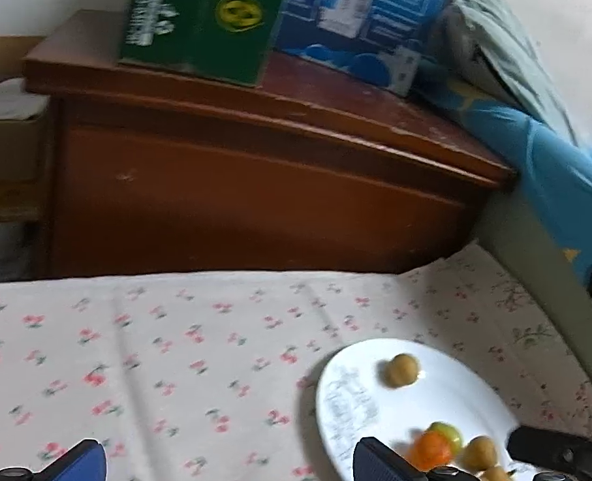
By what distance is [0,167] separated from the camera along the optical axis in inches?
18.80

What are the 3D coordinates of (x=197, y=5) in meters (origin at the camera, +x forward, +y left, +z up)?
(0.334, 0.067, 0.180)

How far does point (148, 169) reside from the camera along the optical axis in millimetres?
406

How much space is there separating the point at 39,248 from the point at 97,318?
0.141m

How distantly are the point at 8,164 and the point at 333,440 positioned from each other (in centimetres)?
45.0

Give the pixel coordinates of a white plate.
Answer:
(446, 395)

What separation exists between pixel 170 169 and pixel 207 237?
0.267ft

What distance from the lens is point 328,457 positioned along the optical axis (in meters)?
0.310

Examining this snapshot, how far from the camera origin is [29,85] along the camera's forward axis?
1.060 feet

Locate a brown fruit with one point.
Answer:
(401, 370)

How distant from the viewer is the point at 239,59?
1.198 feet

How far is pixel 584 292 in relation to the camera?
40.8cm

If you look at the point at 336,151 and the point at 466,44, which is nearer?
the point at 336,151

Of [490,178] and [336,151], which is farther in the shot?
[490,178]

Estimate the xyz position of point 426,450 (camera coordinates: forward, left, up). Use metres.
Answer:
(0.315, -0.096, -0.144)

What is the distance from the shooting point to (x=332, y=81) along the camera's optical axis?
54.5 centimetres

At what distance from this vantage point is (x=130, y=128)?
0.379 metres

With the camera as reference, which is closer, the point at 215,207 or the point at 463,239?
the point at 215,207

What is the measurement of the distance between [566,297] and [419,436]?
21.1 centimetres

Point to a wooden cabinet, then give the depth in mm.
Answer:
[263, 186], 448 mm

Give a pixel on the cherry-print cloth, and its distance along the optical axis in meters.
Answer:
(100, 349), 0.317 meters
